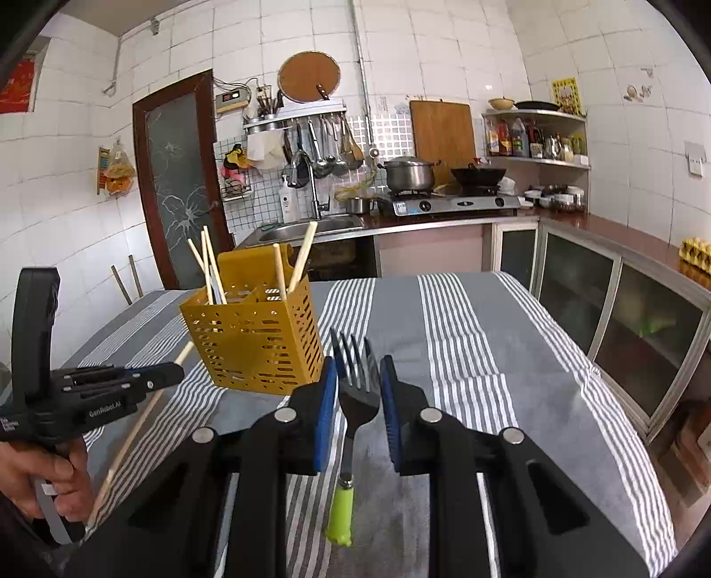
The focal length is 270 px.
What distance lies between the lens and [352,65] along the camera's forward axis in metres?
1.252

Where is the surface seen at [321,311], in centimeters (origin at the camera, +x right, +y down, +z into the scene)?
(-6.4, 3.5, 49.9)

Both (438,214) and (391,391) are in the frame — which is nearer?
(391,391)

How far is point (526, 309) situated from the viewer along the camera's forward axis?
1.313ft

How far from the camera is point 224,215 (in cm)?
154.2

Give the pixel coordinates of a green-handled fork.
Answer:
[351, 423]

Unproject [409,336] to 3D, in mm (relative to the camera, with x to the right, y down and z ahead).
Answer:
(78, 64, 395)

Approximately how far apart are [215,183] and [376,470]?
1.741 metres

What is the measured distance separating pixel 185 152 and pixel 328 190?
1000 mm

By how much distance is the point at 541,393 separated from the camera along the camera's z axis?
242 mm

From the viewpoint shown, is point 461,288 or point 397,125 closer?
point 461,288

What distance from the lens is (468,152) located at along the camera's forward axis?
1.527 meters

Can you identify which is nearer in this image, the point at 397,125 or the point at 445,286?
the point at 445,286

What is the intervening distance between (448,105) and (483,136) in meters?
0.331

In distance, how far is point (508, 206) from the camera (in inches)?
47.25

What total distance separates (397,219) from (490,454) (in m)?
1.225

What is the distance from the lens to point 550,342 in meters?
0.313

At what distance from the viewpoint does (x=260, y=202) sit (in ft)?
5.043
